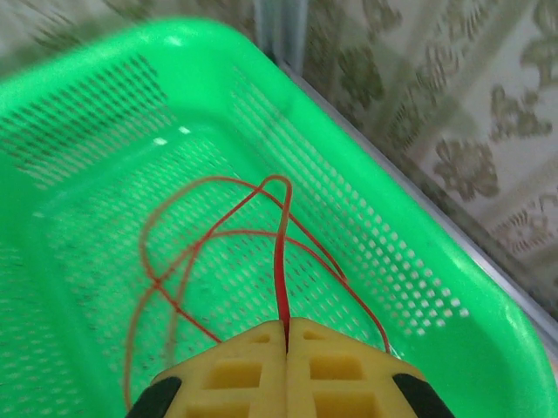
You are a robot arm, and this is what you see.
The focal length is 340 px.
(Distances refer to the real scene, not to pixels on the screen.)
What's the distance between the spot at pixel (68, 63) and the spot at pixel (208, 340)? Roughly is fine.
That's roughly 23 centimetres.
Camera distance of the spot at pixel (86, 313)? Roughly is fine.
Estimated at 26 centimetres.
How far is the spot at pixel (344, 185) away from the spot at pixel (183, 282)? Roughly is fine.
Straight line: 15 centimetres.
